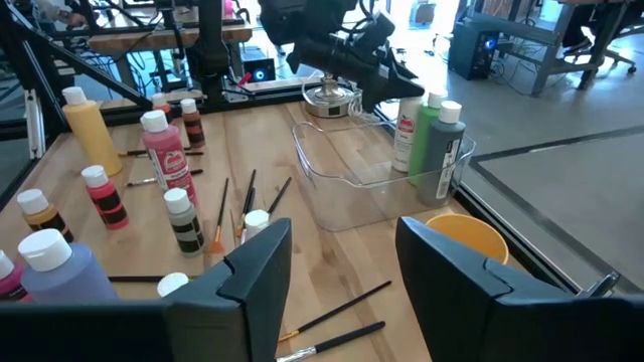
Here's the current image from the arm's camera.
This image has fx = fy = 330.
Q1. Give the depth of the blue bottle at <63, 278> relative to the camera.
[1] 0.163 metres [2] 0.257 metres
A1. 2

Q2. Give the depth of the grey bottle at <446, 132> relative to the camera.
[1] 1.144 metres [2] 0.717 metres [3] 1.823 metres [4] 0.450 metres
A2. 4

Q3. Give the depth of the green paint bottle at <430, 110> relative to the camera.
[1] 0.269 metres [2] 0.491 metres [3] 0.147 metres
A3. 2

Q4. Give the depth of the white cap at <43, 247> relative to the camera.
[1] 0.415 metres [2] 0.247 metres [3] 0.698 metres
A4. 2

Q5. Planning a pinch grasp: is the grey bottle at <446, 132> narrower than the 0.02 metres finger gap?
[1] Yes [2] No
A5. 2

Q6. What's the biggest dimension of the grey bottle at <446, 132>?
[1] 0.116 metres [2] 0.163 metres
A6. 2

